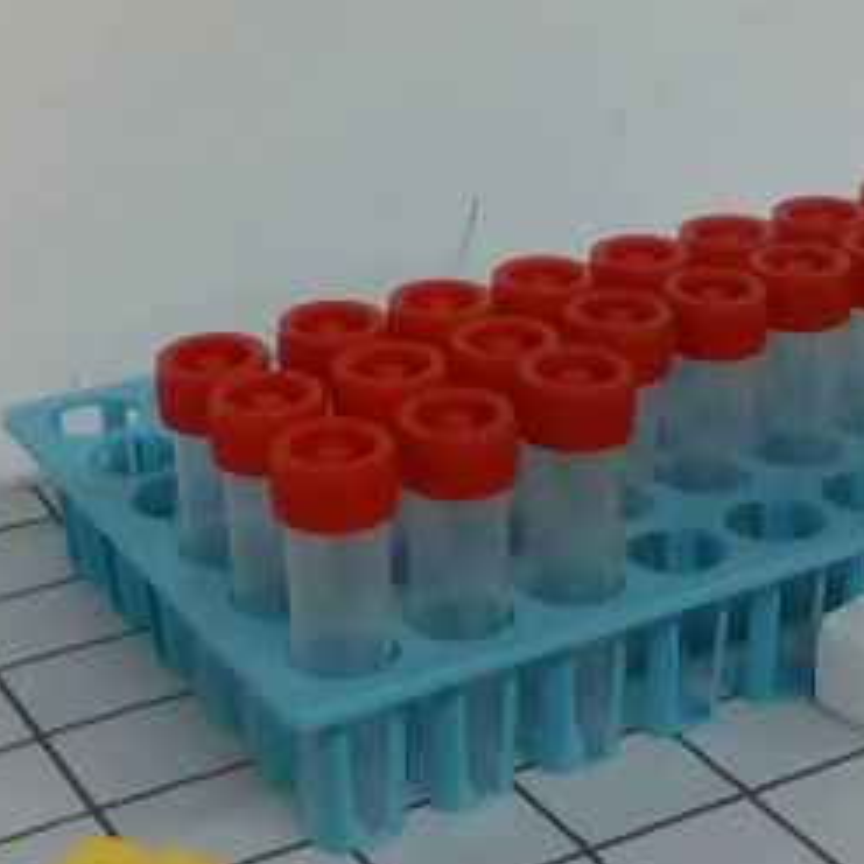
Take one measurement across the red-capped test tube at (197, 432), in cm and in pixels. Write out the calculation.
Actual size: about 5.3 cm
Edges: (178, 522), (219, 333)
Apparent size = sqrt((219 - 178)^2 + (522 - 333)^2) = 193 px
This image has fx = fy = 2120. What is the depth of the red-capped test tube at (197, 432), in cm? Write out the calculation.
Distance from the camera = focal length * actual size / apparent size = 2120 * 5.3 / 193 = 58.2 cm
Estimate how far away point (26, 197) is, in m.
0.704
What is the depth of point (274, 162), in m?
0.751
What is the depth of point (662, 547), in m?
0.579
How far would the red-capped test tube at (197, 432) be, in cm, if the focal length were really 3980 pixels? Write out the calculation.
Distance from the camera = focal length * actual size / apparent size = 3980 * 5.3 / 193 = 109.3 cm
